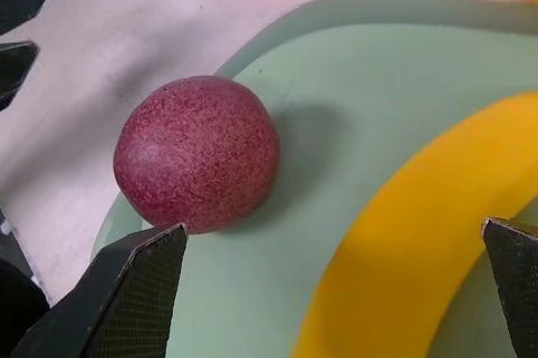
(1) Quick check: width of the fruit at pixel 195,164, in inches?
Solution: About 2.4 in across.
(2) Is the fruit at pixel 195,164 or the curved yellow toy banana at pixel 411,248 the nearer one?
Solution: The curved yellow toy banana, it seems.
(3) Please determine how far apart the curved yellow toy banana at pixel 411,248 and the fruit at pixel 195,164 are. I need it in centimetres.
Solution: ~7.9 cm
